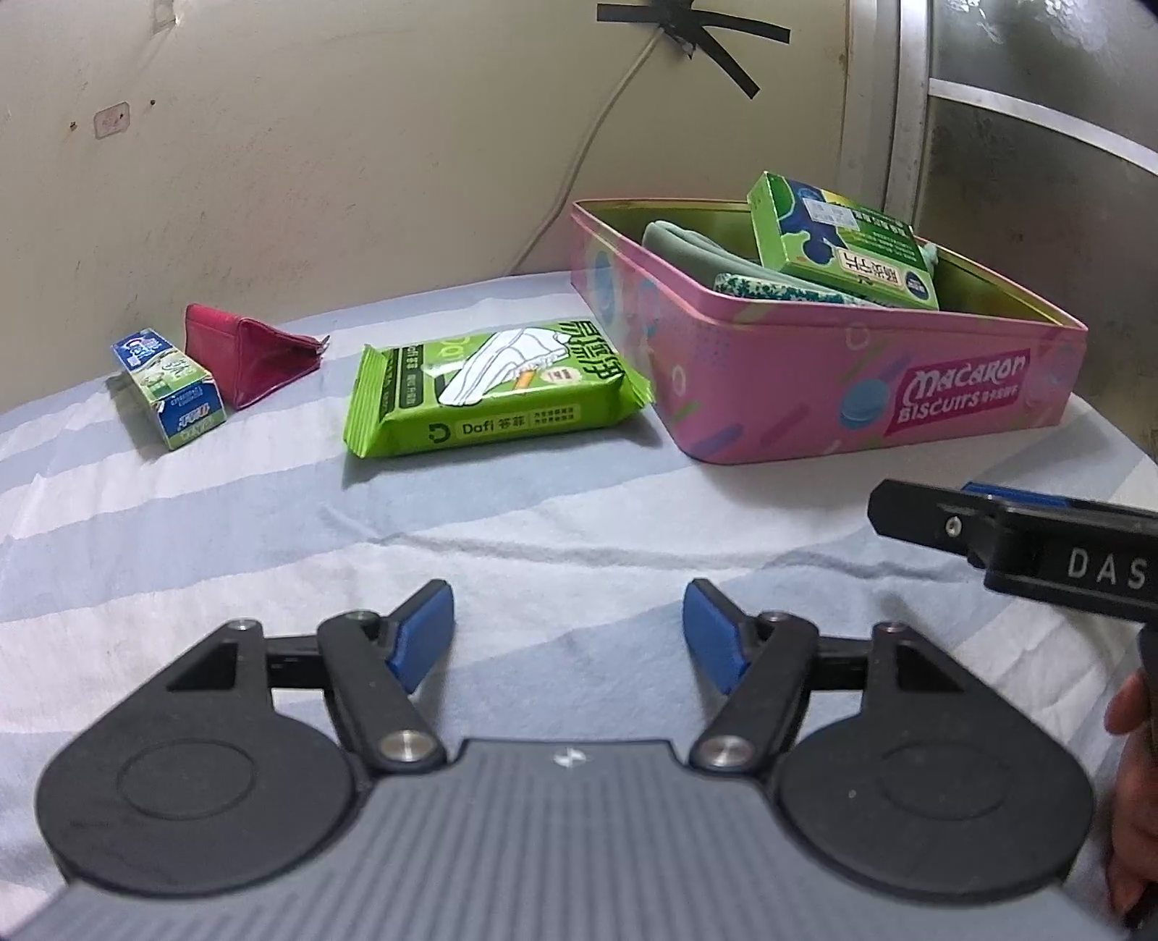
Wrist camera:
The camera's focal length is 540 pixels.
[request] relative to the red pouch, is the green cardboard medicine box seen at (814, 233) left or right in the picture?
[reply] right
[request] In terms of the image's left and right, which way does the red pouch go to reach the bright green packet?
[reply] right
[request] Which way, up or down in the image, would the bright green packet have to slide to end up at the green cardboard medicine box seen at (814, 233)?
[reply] up
